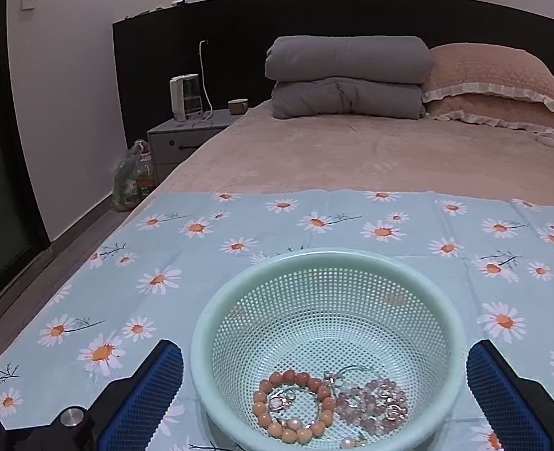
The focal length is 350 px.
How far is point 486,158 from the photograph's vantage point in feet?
2.706

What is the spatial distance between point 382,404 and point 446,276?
8.20 inches

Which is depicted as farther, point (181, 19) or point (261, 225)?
point (181, 19)

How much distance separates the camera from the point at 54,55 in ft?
4.492

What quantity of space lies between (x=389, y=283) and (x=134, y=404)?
273mm

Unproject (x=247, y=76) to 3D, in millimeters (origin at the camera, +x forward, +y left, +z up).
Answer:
(1743, 173, 780)

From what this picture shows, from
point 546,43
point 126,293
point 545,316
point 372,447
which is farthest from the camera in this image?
point 546,43

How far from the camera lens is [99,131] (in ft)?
6.020

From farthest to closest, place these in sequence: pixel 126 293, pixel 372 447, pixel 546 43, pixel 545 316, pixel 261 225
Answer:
1. pixel 546 43
2. pixel 261 225
3. pixel 126 293
4. pixel 545 316
5. pixel 372 447

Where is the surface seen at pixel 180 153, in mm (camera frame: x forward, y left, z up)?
(1613, 461, 343)

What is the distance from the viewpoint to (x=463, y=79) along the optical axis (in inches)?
46.98

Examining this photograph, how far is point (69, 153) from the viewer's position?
63.52 inches

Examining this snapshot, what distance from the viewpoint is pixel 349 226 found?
1.775 ft

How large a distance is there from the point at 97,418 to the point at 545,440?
0.109m

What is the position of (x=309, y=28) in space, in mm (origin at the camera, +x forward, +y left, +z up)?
(1563, -131, 987)

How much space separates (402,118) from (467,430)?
4.144ft

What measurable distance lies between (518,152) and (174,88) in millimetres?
1436

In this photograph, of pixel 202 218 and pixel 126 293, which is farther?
pixel 202 218

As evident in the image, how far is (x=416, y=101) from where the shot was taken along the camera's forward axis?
1.253m

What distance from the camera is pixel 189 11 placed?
1639 mm

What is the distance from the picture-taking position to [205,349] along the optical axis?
0.826 feet

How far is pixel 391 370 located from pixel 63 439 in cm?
29.6

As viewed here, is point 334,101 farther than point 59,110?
No
